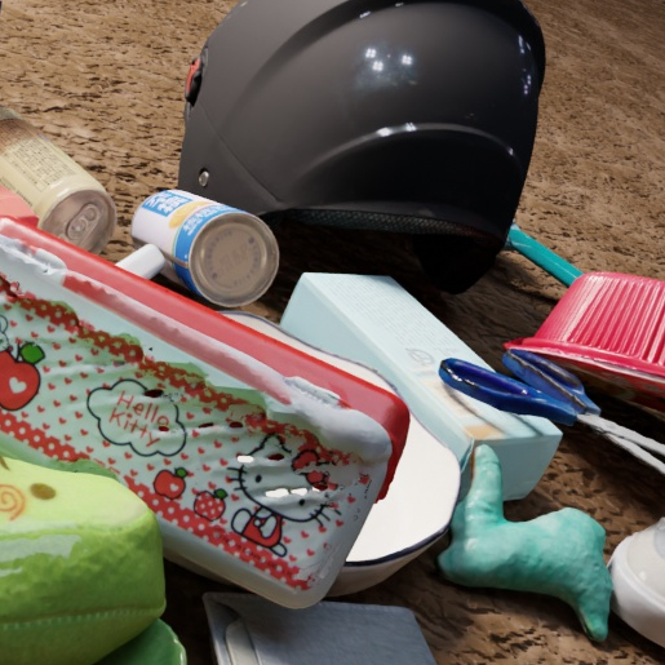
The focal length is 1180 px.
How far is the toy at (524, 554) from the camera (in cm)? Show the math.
Edges: (450, 521), (612, 588)
True size: about 8.8 cm
Size in the image = sqrt((612 - 450)^2 + (588 - 521)^2) = 175 px
Depth = focal length * true size / size in the image = 1180 * 8.8 / 175 = 59.3 cm
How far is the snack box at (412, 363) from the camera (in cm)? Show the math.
Edges: (299, 277), (548, 466)
True size: about 18.3 cm
Size in the image = sqrt((548 - 299)^2 + (466 - 277)^2) = 313 px
Depth = focal length * true size / size in the image = 1180 * 18.3 / 313 = 69.0 cm
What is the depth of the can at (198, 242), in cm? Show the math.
Edges: (132, 218), (275, 276)
True size: about 9.2 cm
Size in the image = sqrt((275 - 132)^2 + (276 - 218)^2) = 154 px
Depth = focal length * true size / size in the image = 1180 * 9.2 / 154 = 70.5 cm
